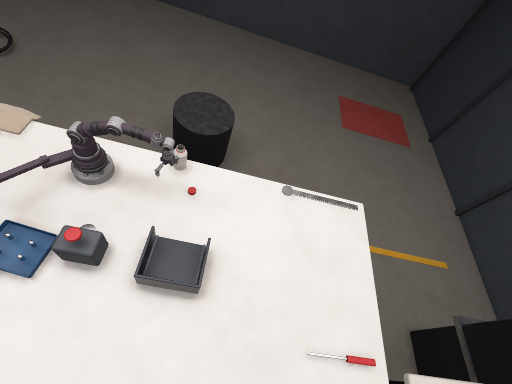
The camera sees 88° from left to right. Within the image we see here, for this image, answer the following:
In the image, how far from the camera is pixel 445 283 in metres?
2.493

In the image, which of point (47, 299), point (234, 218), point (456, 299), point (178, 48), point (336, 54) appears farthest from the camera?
point (336, 54)

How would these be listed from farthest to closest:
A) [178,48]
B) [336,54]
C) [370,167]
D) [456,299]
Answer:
1. [336,54]
2. [178,48]
3. [370,167]
4. [456,299]

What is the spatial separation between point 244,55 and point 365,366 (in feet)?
12.019

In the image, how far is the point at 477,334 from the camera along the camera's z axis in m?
1.644

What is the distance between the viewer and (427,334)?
197.3 cm

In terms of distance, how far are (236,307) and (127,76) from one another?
274.9cm

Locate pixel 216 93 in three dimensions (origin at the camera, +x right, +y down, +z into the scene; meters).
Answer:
(-0.457, -1.139, 3.048)

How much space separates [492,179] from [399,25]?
8.007ft

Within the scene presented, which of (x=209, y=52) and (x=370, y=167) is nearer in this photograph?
(x=370, y=167)

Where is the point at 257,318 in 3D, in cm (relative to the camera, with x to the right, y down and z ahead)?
(0.6, 52.4, 109.2)

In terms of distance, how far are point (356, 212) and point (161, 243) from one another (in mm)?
1075

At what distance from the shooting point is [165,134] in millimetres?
2542

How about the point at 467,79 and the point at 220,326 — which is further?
the point at 467,79

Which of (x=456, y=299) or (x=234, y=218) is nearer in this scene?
(x=234, y=218)

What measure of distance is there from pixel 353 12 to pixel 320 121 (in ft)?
5.623

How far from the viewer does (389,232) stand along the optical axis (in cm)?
264.0

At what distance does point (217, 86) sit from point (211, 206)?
2.253 meters

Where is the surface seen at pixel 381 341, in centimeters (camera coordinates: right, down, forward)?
(56.1, 66.8, 117.9)

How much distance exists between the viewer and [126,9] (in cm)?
344.6

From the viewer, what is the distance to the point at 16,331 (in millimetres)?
874

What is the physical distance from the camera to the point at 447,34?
373.0 cm

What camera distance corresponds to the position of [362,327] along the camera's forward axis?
1.189 meters
